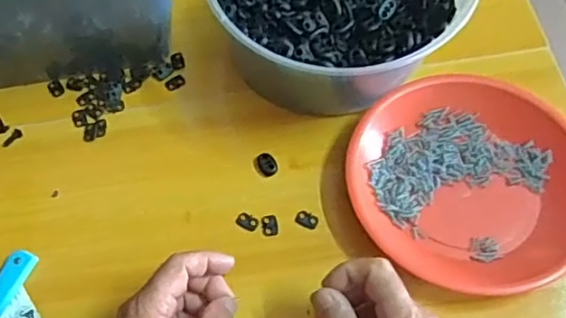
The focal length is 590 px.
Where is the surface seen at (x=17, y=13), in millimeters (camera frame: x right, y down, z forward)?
(-224, -124, 489)

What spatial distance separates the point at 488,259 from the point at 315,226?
0.141 meters

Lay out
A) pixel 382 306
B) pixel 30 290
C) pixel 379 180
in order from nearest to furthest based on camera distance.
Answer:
pixel 382 306 < pixel 30 290 < pixel 379 180

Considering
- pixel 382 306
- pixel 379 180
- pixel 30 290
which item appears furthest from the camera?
pixel 379 180

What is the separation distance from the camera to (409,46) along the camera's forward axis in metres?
0.501

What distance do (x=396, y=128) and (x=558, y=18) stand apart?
96.0cm

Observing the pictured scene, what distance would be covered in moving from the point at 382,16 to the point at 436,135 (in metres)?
0.113

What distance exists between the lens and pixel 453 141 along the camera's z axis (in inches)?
21.51

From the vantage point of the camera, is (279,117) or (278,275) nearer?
(278,275)

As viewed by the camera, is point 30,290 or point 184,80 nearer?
point 30,290

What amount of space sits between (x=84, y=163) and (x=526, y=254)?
1.240ft

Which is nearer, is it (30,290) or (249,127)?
(30,290)

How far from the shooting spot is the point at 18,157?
524 mm

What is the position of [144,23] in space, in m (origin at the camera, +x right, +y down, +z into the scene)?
(-0.122, -0.118, 0.522)

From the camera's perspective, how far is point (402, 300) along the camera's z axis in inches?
15.47

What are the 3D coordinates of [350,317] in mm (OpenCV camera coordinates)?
(45, 108, 405)

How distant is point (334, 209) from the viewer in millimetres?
516

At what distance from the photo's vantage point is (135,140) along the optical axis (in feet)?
1.750

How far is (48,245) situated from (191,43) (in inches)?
9.53

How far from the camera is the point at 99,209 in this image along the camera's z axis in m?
0.499

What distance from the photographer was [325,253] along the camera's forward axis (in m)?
0.496

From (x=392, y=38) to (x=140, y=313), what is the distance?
0.984ft

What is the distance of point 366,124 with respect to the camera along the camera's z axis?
52.5 centimetres
